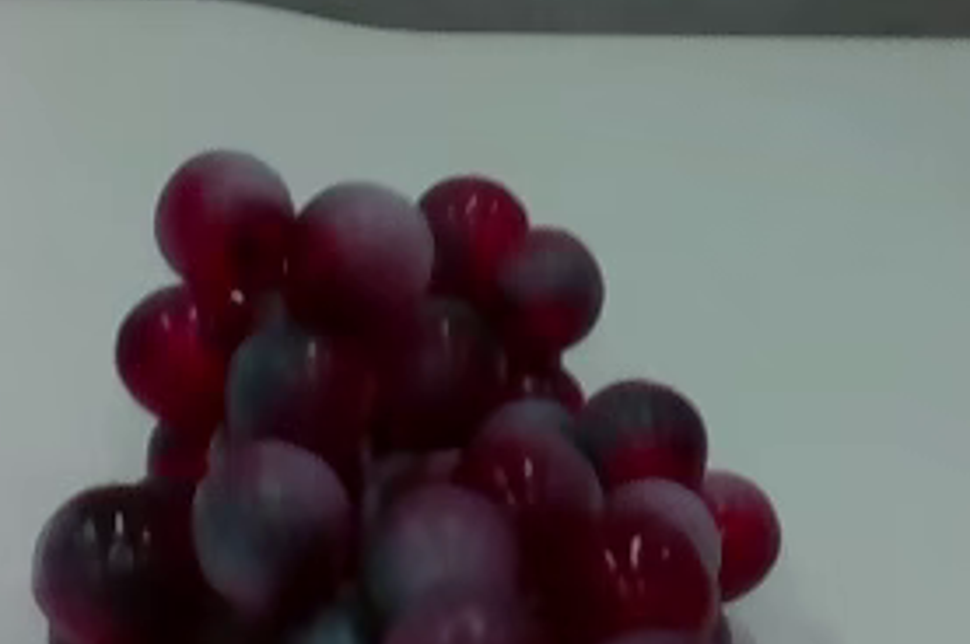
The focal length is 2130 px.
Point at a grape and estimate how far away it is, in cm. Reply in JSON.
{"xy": [274, 519], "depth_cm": 24.5}
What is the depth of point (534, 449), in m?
0.256
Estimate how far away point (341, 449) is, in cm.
26.4
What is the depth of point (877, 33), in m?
0.584
